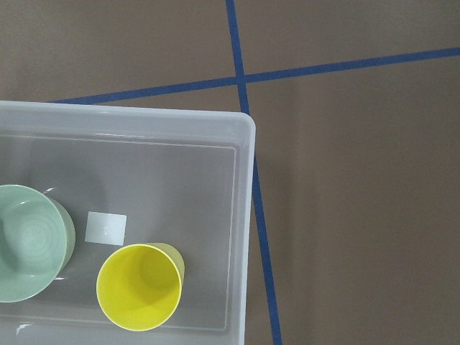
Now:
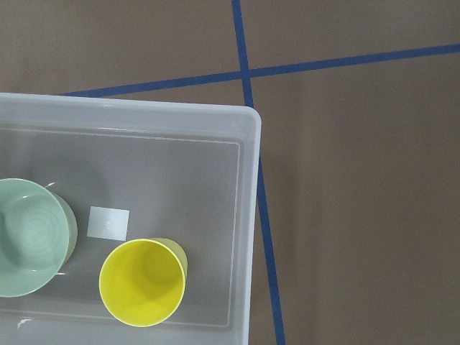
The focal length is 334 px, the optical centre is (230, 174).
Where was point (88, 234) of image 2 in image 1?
[86, 239]
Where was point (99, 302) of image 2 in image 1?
[97, 307]
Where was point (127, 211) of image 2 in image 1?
[124, 216]
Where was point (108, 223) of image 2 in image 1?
[105, 228]
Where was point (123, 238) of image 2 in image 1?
[121, 243]
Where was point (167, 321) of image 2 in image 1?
[165, 325]
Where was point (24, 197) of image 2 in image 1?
[23, 203]
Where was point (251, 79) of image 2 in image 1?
[247, 84]
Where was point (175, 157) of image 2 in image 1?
[172, 162]
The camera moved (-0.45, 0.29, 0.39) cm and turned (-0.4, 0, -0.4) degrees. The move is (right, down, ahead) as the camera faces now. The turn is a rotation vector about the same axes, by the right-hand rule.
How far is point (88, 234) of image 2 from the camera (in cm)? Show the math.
In image 1: (86, 239)
Lens distortion: small
Without the rotation = (86, 239) rotated by (0.4, 0, 0.4) degrees = (86, 236)
Disparity in x = 86 − 88 = -2 px, too small to triangulate
Depth ≈ 38.7 cm
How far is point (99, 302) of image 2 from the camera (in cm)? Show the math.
In image 1: (97, 307)
Lens distortion: small
Without the rotation = (97, 307) rotated by (0.4, 0, 0.4) degrees = (96, 303)
Disparity in x = 96 − 99 = -3 px, too small to triangulate
Depth ≈ 38.2 cm
